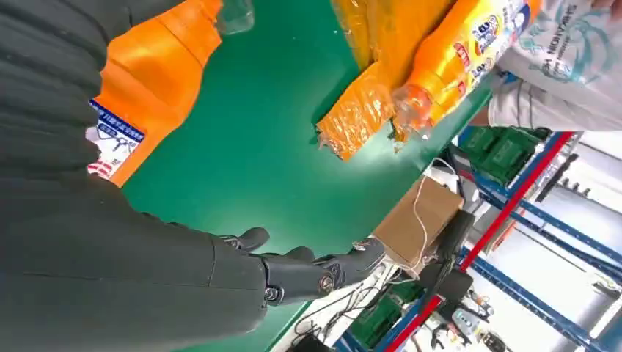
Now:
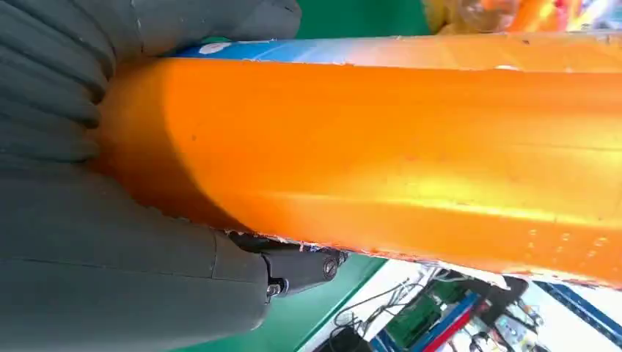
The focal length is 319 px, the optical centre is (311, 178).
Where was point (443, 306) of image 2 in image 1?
[405, 305]
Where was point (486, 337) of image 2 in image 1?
[447, 329]
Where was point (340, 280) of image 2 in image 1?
hidden
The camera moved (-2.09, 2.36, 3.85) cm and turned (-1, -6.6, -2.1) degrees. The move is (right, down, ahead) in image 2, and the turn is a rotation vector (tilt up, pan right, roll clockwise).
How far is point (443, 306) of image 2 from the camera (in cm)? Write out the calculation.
Same point in image 1: (405, 305)
Lens distortion: small
Without the rotation = (405, 305) rotated by (1, 6.6, 2.1) degrees = (441, 308)
Parallax in x = 441 - 443 = -2 px, too small to triangulate
Depth ≈ 229.6 cm
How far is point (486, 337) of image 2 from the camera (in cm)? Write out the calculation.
Same point in image 1: (447, 329)
Lens distortion: small
Without the rotation = (447, 329) rotated by (1, 6.6, 2.1) degrees = (485, 336)
Parallax in x = 485 - 486 = -1 px, too small to triangulate
Depth ≈ 352.6 cm
